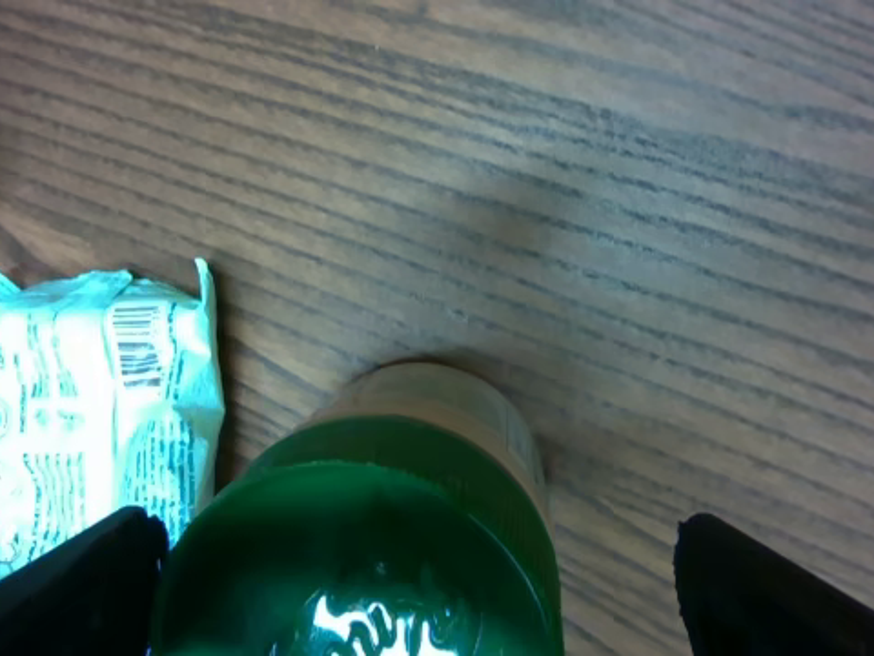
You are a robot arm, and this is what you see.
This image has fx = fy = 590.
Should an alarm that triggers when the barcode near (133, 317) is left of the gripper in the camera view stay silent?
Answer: no
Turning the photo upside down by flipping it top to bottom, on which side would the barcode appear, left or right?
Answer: left
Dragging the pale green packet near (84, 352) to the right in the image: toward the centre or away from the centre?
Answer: toward the centre
